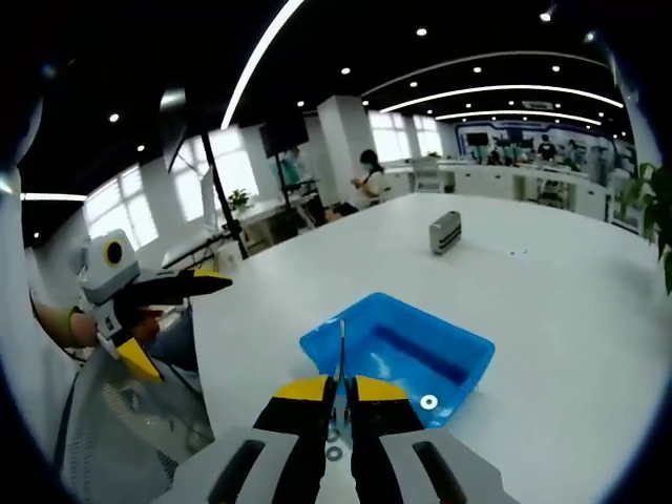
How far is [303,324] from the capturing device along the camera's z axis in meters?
0.340

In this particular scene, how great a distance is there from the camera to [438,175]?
248.1cm

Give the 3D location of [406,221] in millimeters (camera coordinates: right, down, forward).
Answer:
(226, -160, 701)

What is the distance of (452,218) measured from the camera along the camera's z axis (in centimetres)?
43.9

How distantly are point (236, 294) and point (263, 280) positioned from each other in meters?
0.075

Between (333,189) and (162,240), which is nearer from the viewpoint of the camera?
(162,240)

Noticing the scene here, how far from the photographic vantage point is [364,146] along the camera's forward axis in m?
3.773

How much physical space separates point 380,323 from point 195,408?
0.282 m

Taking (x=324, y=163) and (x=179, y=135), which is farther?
(x=324, y=163)

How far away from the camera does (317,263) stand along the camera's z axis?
21.57 inches

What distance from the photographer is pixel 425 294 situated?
0.337 meters

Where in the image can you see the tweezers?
(342, 347)

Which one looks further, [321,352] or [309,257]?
[309,257]

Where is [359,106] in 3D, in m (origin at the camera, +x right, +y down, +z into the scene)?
(0.405, -3.166, 3.462)

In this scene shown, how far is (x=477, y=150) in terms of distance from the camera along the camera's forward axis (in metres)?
4.020

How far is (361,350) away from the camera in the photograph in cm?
26.2

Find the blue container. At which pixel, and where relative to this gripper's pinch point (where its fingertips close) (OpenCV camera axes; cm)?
[462, 351], offset (11.8, 1.9, 5.9)

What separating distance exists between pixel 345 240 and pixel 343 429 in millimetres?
535

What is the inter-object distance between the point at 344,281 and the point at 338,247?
7.96 inches
